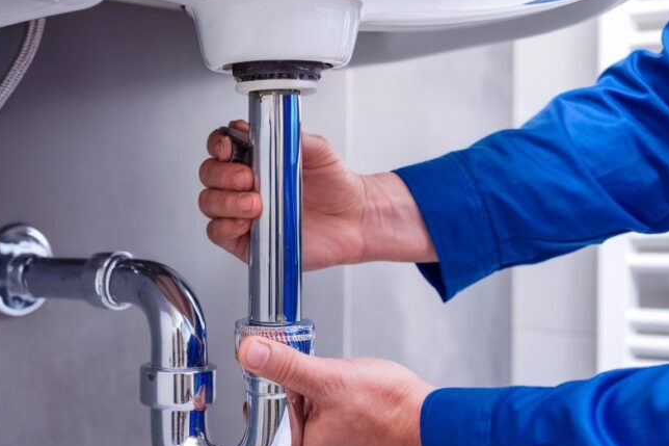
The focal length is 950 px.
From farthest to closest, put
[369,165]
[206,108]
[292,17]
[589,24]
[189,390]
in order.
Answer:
[589,24], [369,165], [206,108], [189,390], [292,17]

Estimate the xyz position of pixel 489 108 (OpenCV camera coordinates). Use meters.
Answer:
(0.22, -0.16, 1.37)

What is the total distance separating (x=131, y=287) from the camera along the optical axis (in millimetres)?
626

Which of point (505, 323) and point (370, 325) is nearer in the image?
point (370, 325)

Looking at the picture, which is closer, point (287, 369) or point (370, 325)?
point (287, 369)

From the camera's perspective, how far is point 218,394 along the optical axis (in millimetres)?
913

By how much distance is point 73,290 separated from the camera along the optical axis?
0.66 metres

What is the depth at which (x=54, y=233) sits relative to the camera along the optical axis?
2.50 ft

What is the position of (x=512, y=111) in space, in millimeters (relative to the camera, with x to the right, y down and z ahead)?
(269, -168, 1445)

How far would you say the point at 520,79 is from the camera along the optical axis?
56.5 inches

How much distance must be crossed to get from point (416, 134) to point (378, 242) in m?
0.46

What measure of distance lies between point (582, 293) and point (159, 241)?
740 mm

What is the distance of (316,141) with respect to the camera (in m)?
0.69

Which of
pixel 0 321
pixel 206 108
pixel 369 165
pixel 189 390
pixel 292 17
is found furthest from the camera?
pixel 369 165

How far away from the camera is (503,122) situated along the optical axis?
1.42 m

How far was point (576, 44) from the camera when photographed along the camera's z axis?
1393 mm

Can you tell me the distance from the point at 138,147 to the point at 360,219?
0.21 metres

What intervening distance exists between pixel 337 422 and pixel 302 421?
0.03 meters

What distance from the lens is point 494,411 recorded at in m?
0.55

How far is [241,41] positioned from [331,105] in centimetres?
55

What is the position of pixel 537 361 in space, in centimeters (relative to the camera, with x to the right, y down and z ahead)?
(30, 21, 142)

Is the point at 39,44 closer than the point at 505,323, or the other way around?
the point at 39,44

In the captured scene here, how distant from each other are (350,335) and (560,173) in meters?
0.38
